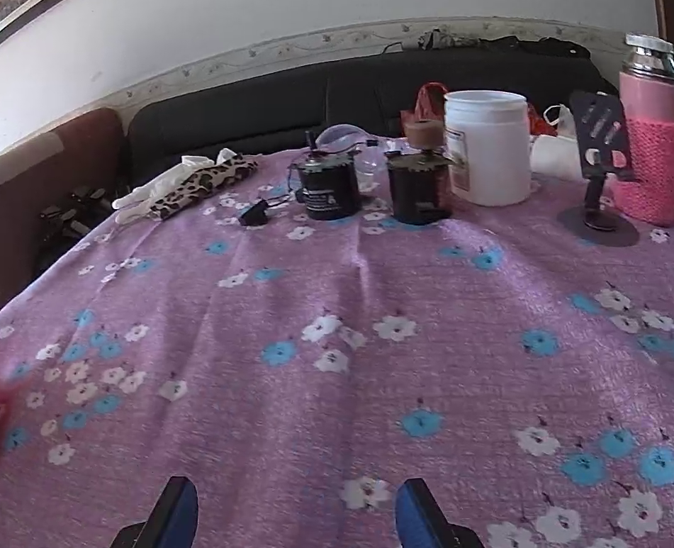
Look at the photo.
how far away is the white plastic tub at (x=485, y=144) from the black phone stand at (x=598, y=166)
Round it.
11 cm
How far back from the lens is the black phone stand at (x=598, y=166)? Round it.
33 cm
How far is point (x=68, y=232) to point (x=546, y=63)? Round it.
169 cm
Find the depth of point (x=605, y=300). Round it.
27 cm
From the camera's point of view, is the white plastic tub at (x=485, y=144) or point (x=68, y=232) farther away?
Point (x=68, y=232)
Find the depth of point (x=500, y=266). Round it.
31 cm
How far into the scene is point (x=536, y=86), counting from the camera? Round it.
125 cm
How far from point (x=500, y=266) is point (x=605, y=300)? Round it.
8 cm
